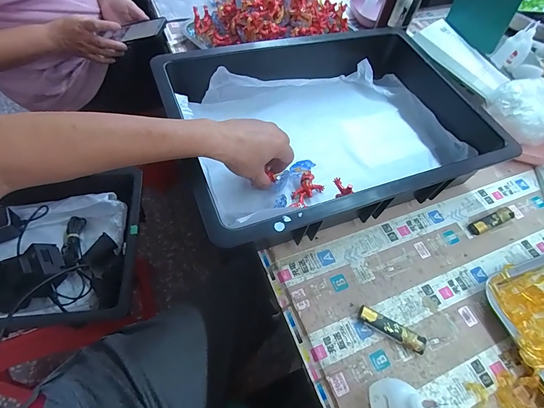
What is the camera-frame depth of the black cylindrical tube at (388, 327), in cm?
37.3
